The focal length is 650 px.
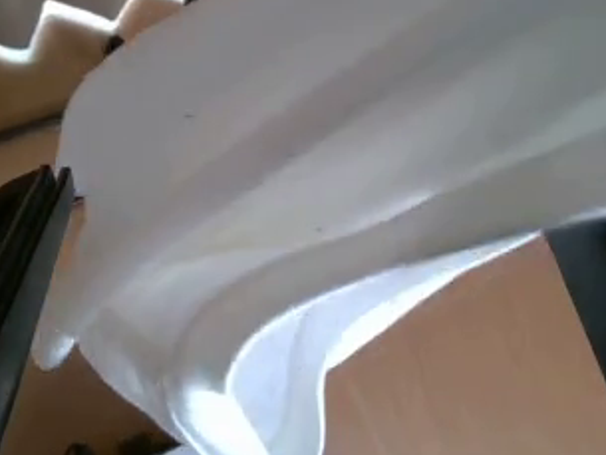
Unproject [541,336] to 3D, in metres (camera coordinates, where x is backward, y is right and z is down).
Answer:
(-1.466, 0.520, 0.239)

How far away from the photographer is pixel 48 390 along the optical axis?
3.654ft

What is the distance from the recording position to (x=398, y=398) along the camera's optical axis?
4.339 ft

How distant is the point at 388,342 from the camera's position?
52.72 inches

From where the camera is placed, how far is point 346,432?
1273 mm

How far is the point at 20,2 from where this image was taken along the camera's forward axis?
1048 mm

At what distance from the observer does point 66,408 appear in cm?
111.6

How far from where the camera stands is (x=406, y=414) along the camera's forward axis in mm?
1321

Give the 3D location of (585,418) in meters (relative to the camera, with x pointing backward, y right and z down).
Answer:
(-1.456, 0.609, 0.413)

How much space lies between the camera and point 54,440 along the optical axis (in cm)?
109.8

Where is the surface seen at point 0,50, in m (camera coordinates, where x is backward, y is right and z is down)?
(-1.186, -0.576, -0.338)

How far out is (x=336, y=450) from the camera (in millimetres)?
1254
